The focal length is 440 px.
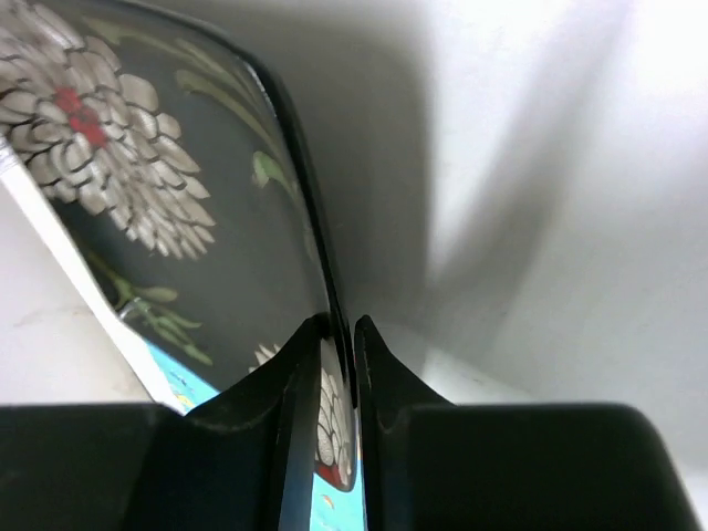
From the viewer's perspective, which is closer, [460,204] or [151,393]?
[460,204]

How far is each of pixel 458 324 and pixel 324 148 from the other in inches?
2.62

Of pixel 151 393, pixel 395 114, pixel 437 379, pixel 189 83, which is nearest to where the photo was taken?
pixel 395 114

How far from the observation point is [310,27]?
10.0 cm

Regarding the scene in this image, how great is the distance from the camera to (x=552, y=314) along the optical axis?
11.2 cm

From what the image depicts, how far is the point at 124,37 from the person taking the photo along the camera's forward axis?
0.418 feet

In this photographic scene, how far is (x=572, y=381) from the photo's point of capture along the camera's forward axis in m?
0.12

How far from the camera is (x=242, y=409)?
0.07 m

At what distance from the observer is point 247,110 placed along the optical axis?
11.9cm

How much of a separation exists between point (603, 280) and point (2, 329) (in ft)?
1.85

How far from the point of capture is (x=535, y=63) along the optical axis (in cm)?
7.9

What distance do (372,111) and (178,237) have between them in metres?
0.11

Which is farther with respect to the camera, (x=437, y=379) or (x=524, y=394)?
(x=437, y=379)

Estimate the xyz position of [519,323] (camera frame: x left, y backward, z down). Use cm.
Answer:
(-4.5, -12.1, 1.5)

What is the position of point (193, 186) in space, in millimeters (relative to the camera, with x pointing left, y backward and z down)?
(57, -151, -29)

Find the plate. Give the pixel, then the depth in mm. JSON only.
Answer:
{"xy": [166, 188], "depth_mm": 161}

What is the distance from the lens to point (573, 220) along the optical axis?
93 millimetres

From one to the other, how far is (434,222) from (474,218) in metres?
0.01
